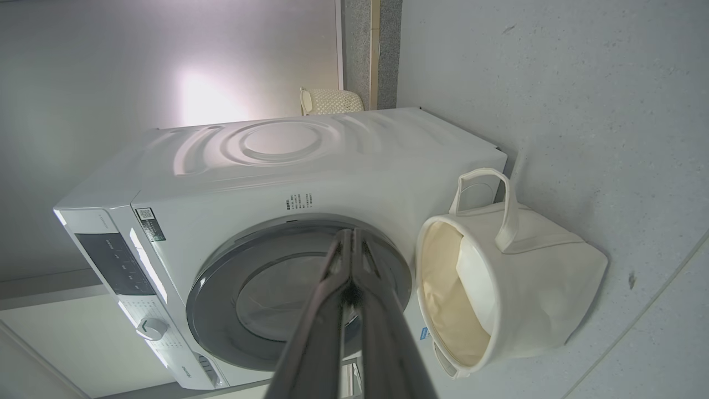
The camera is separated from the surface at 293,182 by 428 millimetres.
